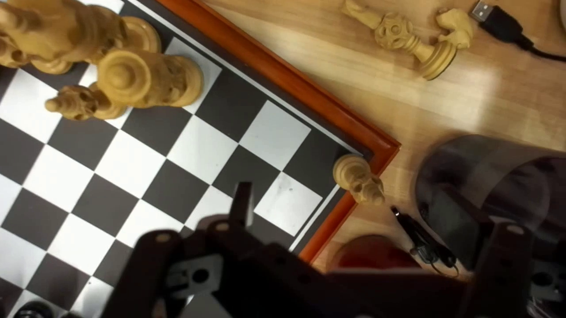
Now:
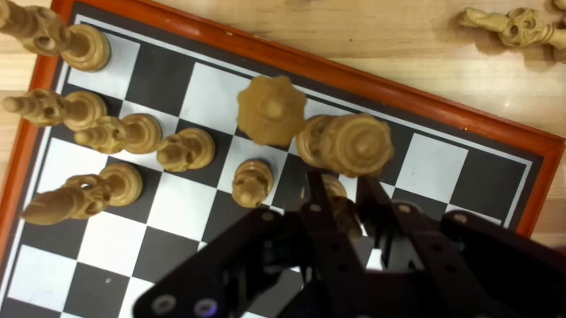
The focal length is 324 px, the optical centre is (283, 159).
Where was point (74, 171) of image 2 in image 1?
out of view
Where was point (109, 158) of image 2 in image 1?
out of view
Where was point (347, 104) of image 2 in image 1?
[212, 55]
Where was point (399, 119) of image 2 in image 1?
[257, 83]
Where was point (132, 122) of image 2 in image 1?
out of view
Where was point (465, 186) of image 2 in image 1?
[300, 161]
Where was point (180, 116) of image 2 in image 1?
hidden
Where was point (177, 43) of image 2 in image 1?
out of view
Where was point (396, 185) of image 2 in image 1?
[239, 143]
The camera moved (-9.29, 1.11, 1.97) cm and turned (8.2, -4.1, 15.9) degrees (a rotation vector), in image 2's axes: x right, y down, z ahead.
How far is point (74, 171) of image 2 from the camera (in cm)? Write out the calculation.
In image 1: out of view, so can't triangulate
Estimated depth ≈ 22.6 cm
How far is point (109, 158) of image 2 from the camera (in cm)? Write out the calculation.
In image 1: out of view, so can't triangulate
Estimated depth ≈ 22.6 cm
